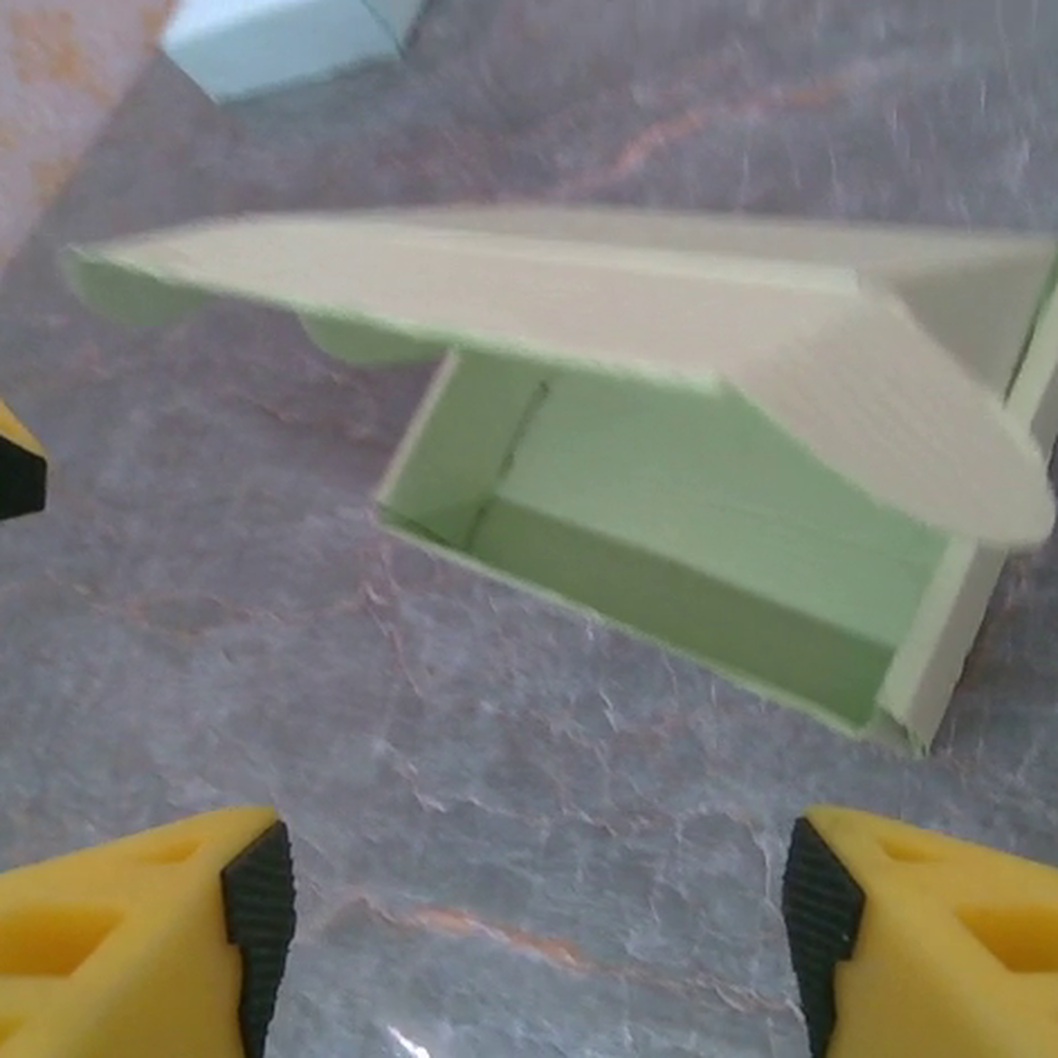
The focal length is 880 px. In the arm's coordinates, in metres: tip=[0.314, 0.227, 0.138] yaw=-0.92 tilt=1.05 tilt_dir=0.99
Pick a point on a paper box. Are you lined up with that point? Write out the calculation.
Paper box: at (746, 439)
Where the gripper would land, going straight down: (827, 918)
Offset right in the picture ≈ -0.002 m
Offset up in the picture ≈ 0.122 m
Picture right, in the arm's axes = (cos(yaw), sin(yaw)) = (cos(-0.92), sin(-0.92)) = (0.606, -0.796)
Picture up, in the arm's axes = (-sin(yaw), cos(yaw)) = (0.796, 0.606)
Move = offset right × picture right + offset up × picture up = -0.002 × (0.606, -0.796) + 0.122 × (0.796, 0.606) = (0.096, 0.076) m
New position = tip + move = (0.314, 0.227) + (0.096, 0.076) = (0.410, 0.303) m
Length of the move = √(0.096² + 0.076²) = 0.122 m
Lined up (within 0.02 m)? 0.122 ≥ 0.02, so no
